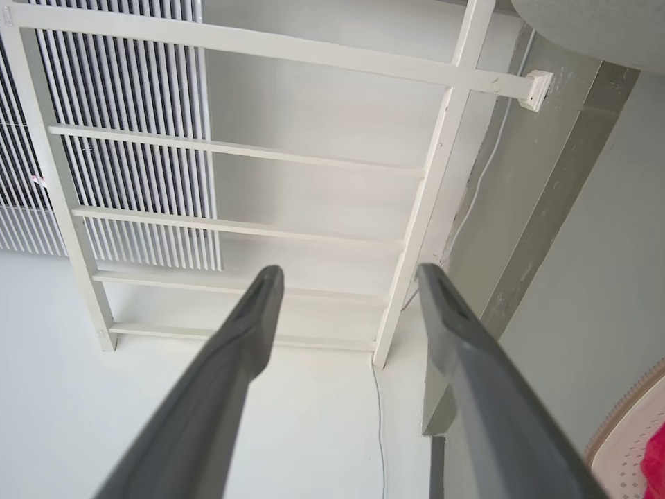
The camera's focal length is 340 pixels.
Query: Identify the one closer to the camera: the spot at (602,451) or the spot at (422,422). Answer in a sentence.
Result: The spot at (602,451) is closer.
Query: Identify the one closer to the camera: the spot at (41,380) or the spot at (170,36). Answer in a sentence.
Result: The spot at (170,36) is closer.
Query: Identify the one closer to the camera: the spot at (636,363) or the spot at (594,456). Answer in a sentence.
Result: The spot at (594,456) is closer.
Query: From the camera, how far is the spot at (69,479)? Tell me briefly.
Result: Close to 35.6 inches.
